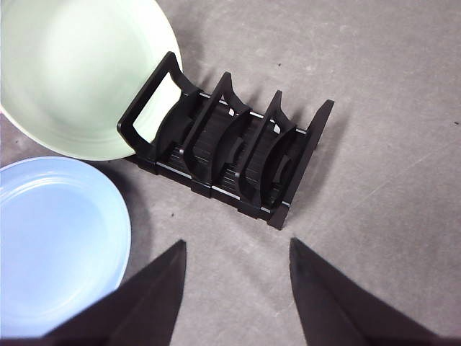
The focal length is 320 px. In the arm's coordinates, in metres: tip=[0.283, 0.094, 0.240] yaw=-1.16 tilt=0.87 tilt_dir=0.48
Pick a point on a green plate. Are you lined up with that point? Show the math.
Green plate: at (80, 72)
Where the gripper would land if it went straight down: (252, 310)
Gap right in the picture ≈ -0.173 m
Gap up in the picture ≈ 0.217 m
Picture right, in the arm's axes = (cos(yaw), sin(yaw)) = (cos(-1.16), sin(-1.16)) = (0.399, -0.917)
Picture up, in the arm's axes = (-sin(yaw), cos(yaw)) = (0.917, 0.399)
Move = gap right × picture right + gap up × picture up = -0.173 × (0.399, -0.917) + 0.217 × (0.917, 0.399) = (0.130, 0.245) m
Goal = tip + move = (0.283, 0.094) + (0.130, 0.245) = (0.413, 0.339) m
Length of the move = √(0.130² + 0.245²) = 0.277 m
Lined up (within 0.02 m)? 0.277 ≥ 0.02, so no
